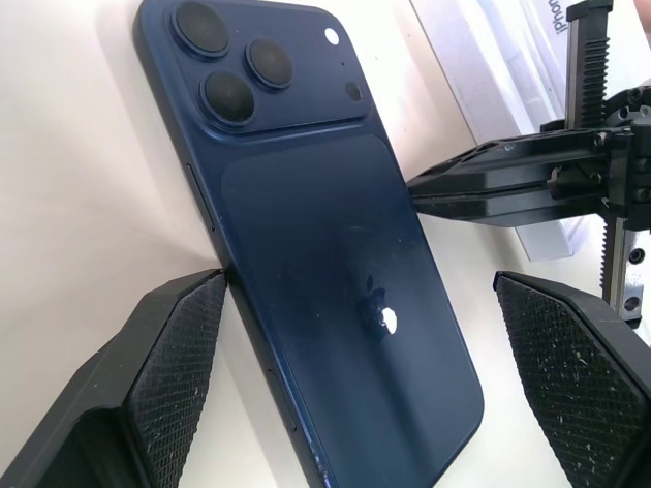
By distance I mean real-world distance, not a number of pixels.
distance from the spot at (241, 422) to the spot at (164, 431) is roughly 4.1 cm
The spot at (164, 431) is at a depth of 6.5 cm.
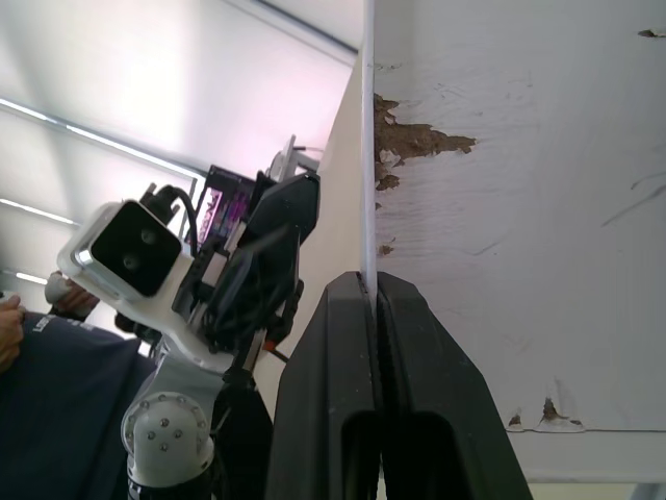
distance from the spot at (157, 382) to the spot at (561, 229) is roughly 24.9 cm
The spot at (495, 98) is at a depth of 13.2 cm.
